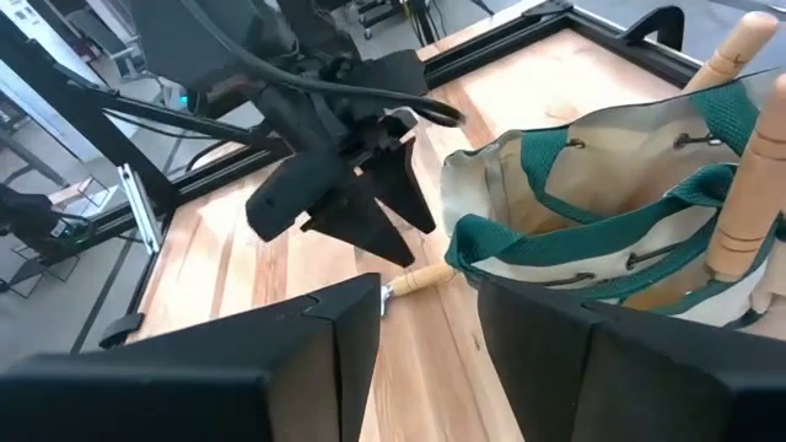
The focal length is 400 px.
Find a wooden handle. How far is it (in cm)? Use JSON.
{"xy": [754, 30], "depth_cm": 19.1}
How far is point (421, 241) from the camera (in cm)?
42.1
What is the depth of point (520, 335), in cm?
8.2
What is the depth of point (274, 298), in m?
0.45
